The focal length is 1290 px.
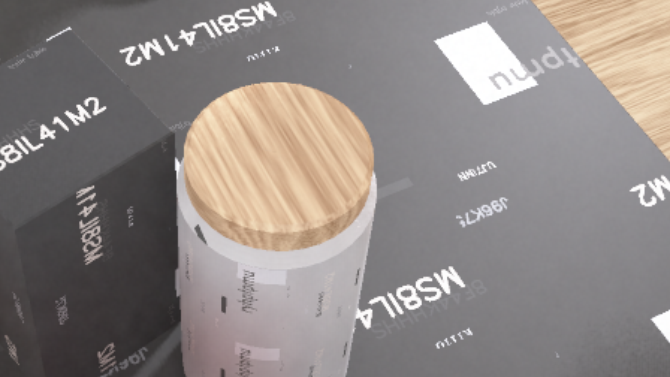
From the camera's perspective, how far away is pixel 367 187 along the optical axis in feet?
1.460

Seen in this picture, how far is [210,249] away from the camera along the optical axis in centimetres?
44.8

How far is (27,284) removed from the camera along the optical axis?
18.39 inches

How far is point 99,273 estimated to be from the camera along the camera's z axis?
0.498 meters

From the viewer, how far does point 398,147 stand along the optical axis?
2.119 ft
